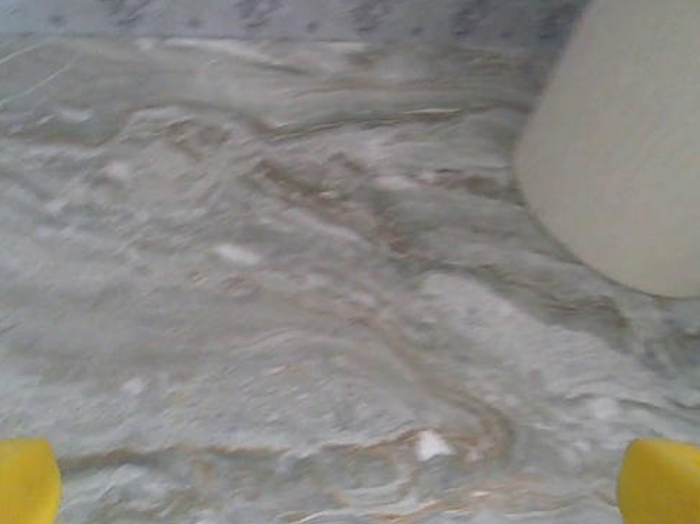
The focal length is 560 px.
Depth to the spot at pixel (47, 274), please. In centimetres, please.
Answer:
The spot at pixel (47, 274) sits about 34.3 centimetres away.
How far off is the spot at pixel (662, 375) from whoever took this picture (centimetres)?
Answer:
The camera is 41.7 centimetres from the spot at pixel (662, 375).
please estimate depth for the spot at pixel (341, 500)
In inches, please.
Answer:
Approximately 12.1 inches.
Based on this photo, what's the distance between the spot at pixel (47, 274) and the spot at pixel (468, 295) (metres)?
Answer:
roughly 0.286 metres
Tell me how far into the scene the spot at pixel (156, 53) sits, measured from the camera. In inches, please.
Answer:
It's 19.4 inches away.
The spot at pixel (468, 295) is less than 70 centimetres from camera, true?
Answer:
Yep
